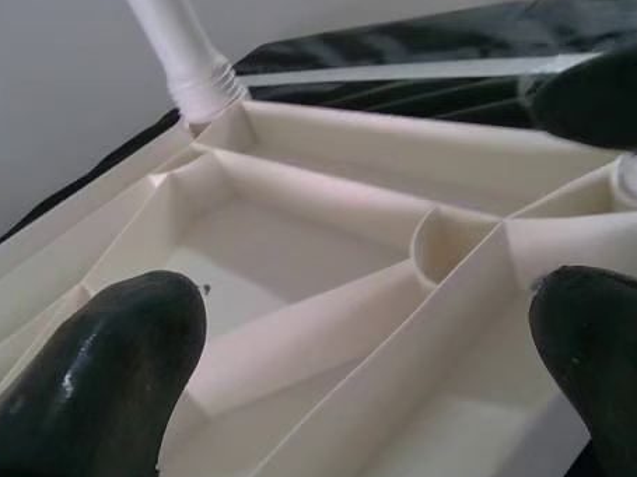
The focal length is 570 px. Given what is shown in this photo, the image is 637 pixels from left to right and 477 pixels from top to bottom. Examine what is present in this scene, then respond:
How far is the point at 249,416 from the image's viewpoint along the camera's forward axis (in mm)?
194

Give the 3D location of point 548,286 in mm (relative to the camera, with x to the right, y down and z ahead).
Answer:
(39, 8, 95)

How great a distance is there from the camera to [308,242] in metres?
0.273

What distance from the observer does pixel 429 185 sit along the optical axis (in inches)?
10.98

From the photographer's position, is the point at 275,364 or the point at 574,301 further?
the point at 275,364

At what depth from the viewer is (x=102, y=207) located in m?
0.338

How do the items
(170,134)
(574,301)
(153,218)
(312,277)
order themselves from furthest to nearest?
1. (170,134)
2. (153,218)
3. (312,277)
4. (574,301)

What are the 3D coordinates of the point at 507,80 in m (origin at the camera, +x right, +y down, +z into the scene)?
(0.113, -0.095, 0.340)

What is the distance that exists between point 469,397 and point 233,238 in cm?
16.8

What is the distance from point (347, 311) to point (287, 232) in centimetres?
9.5

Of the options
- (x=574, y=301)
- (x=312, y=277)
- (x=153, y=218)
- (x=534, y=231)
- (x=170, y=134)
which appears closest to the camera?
(x=574, y=301)

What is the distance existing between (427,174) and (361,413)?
150mm

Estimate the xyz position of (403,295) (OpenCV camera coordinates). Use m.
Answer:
(0.029, 0.020, 0.195)

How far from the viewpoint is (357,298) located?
0.200 metres

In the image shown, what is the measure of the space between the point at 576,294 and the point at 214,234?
245mm

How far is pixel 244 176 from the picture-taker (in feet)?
1.080

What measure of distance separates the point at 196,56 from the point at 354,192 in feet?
0.613

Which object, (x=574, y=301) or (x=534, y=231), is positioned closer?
(x=574, y=301)

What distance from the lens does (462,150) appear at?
25.3cm

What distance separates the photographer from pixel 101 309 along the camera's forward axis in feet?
0.244

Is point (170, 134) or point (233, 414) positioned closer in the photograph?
point (233, 414)

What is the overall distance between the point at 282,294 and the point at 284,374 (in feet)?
0.197

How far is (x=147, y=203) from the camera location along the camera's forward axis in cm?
32.3
